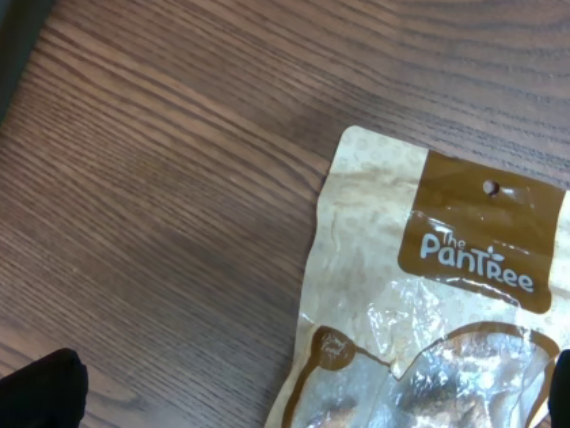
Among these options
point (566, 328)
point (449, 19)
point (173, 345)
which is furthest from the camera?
point (173, 345)

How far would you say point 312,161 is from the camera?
227 millimetres

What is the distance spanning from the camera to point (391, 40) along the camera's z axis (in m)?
0.220

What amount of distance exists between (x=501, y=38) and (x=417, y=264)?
120mm

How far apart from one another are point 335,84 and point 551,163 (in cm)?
11.4

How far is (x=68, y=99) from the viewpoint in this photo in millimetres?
249

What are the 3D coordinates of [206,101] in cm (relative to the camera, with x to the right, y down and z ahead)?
(-4.1, -5.9, 23.6)

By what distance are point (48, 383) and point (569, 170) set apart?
0.747 feet

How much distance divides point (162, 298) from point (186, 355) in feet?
0.110

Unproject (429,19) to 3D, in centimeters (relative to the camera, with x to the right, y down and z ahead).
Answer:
(7.3, -9.7, 21.7)

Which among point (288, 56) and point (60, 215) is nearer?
point (288, 56)

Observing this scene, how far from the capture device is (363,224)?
20.5 centimetres

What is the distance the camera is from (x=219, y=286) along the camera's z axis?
23.7cm

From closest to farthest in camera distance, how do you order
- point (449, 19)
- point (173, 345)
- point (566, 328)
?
1. point (566, 328)
2. point (449, 19)
3. point (173, 345)

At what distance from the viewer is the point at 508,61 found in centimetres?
21.1

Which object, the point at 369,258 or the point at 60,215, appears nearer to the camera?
the point at 369,258

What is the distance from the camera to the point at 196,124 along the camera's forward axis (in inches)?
9.34

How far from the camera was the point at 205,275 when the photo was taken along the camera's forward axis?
0.780 feet

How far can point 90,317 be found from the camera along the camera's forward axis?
0.250 metres

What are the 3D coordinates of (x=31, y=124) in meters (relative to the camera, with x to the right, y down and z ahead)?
(-0.140, -0.050, 0.253)

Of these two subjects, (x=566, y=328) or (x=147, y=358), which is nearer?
(x=566, y=328)

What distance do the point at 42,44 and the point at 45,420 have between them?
0.234 m

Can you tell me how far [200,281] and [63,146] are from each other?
0.352 feet
